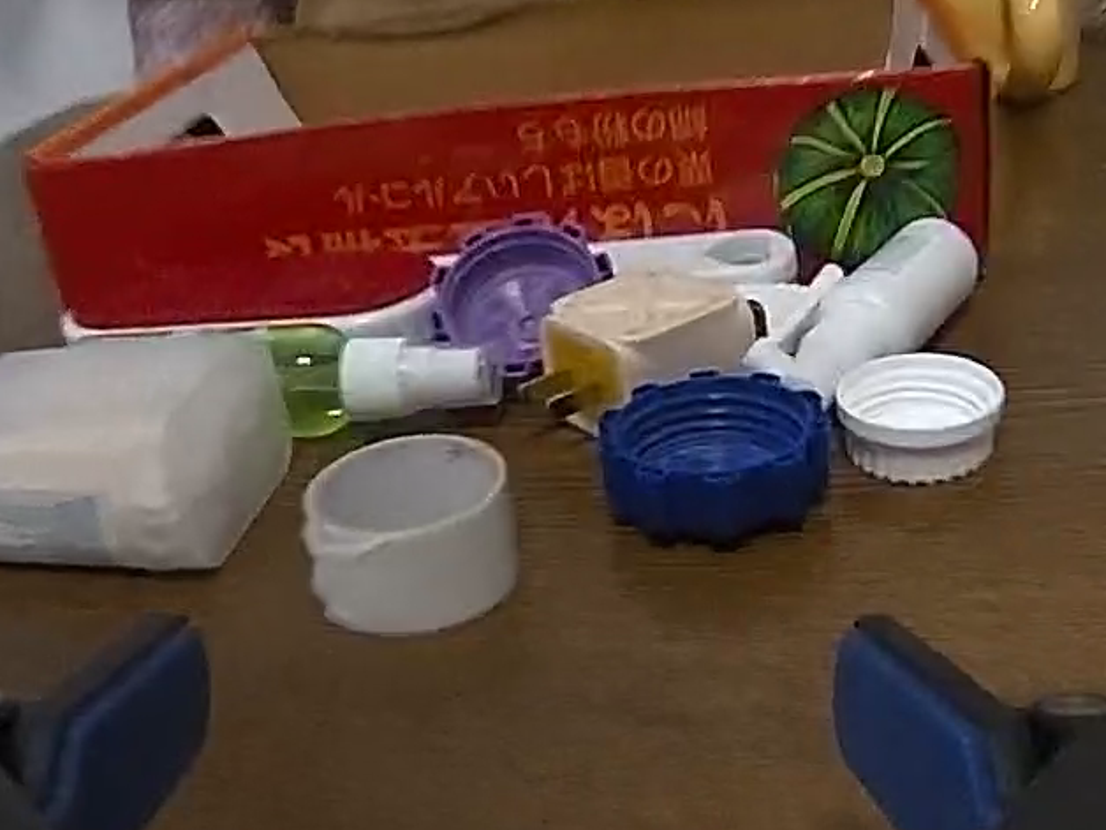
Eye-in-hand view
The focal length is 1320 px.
Question: Using only one horizontal arrow key, which one, left or right, walks a crosshair from the white bottle at pixel [893, 289] onto the plug?
Answer: Left

Question: Which direction, right or left, should a viewer glance to move from the white cup over to the plug in this picture?
Answer: Right

Question: Does nudging the purple lid at pixel [511, 298] toward the right edge of the picture mean closing in on the white lid at pixel [921, 418] sideways?
Answer: Yes

